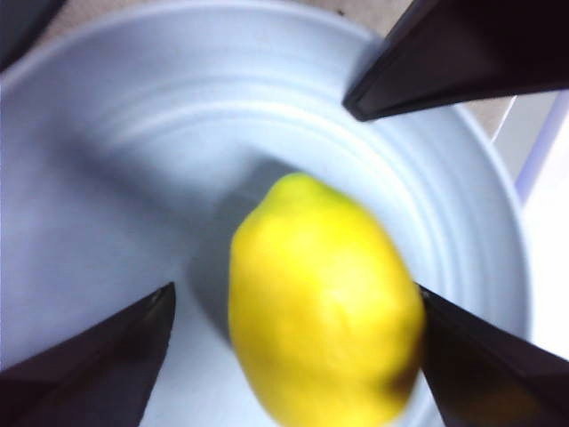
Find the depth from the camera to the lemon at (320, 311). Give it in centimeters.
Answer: 9.6
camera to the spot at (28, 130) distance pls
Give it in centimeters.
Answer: 13.0
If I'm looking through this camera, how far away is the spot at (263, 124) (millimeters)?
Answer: 165
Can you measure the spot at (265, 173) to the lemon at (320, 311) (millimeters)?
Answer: 80
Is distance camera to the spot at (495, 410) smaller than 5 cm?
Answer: Nope
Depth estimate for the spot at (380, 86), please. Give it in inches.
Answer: 5.7
